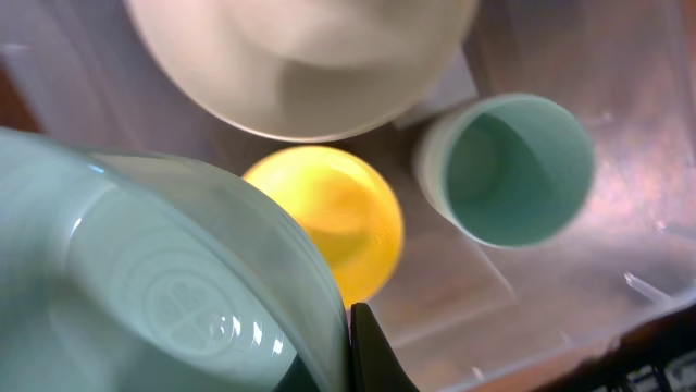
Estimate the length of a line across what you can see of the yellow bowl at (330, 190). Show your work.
Real span ~ 11.7 cm
Edges: (289, 148), (389, 274)
Apparent span = sqrt((389 - 289)**2 + (274 - 148)**2) = 161 px
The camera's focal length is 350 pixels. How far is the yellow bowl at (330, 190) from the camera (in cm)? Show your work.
Depth = focal length * real span / apparent span = 350 * 11.7 / 161 = 25.4 cm
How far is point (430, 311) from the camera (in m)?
0.326
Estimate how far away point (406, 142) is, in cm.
29.3
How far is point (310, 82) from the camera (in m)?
0.257
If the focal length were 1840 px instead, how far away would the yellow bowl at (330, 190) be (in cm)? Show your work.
Depth = focal length * real span / apparent span = 1840 * 11.7 / 161 = 133.7 cm
